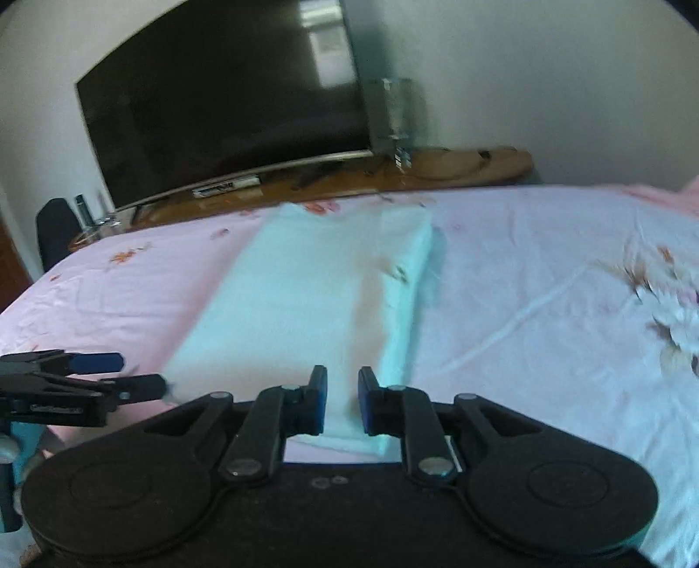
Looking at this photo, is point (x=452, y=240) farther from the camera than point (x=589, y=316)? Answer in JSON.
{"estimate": true}
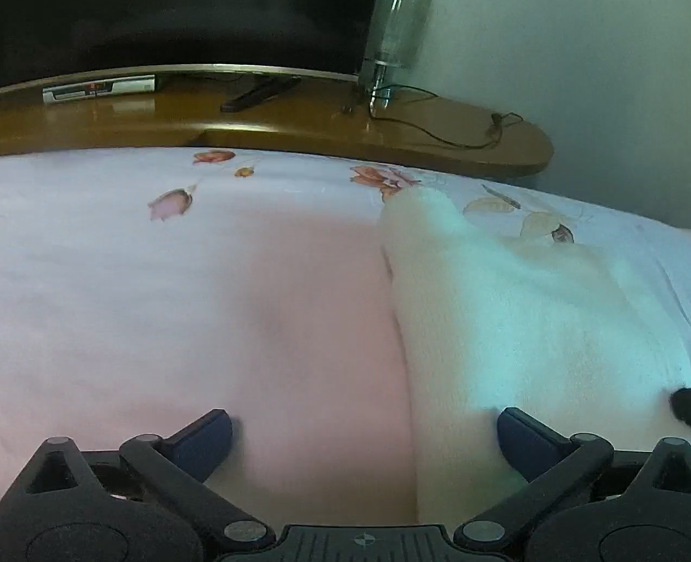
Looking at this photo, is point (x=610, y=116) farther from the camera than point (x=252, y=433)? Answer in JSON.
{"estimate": true}
